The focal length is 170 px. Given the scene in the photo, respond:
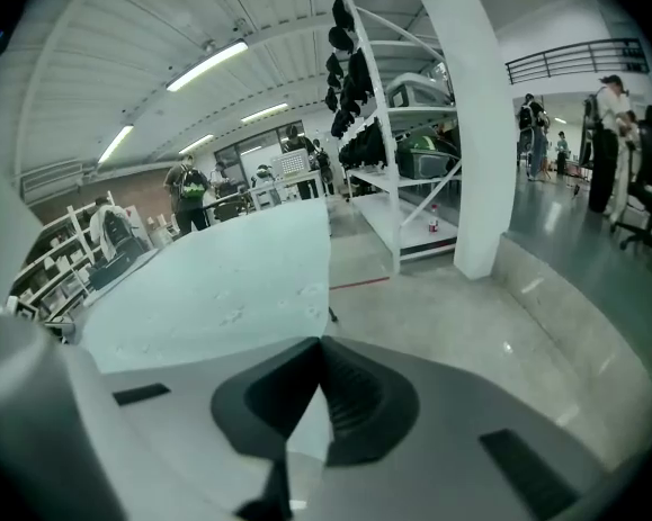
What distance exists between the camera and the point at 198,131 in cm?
302.9

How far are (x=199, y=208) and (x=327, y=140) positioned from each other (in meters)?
4.238

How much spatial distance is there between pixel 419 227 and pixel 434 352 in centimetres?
95.4

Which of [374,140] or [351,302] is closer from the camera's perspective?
[374,140]

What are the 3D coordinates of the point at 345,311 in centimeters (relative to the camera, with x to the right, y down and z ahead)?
(11.5, 30.4, 99.6)

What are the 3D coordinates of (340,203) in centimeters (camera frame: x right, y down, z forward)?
(30.8, -118.5, 337.6)

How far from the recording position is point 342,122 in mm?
1488

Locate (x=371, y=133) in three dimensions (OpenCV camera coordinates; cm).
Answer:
(24.6, -67.5, 75.6)

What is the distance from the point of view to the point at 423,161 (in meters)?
0.807

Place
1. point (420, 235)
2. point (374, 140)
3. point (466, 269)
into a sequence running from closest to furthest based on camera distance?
point (374, 140) < point (466, 269) < point (420, 235)

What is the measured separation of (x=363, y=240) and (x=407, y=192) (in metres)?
0.964

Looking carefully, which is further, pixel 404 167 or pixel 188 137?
pixel 188 137

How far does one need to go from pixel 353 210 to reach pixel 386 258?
1560 millimetres

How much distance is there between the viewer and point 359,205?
2.292 m

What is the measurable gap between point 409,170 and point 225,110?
4699 mm

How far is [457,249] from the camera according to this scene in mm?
998

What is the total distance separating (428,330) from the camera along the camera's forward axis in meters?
0.746

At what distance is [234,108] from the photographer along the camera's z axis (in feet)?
9.502

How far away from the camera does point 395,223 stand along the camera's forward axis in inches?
38.57

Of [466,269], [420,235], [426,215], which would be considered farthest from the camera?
[426,215]

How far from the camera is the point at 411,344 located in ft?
2.334

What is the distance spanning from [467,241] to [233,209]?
2701 millimetres
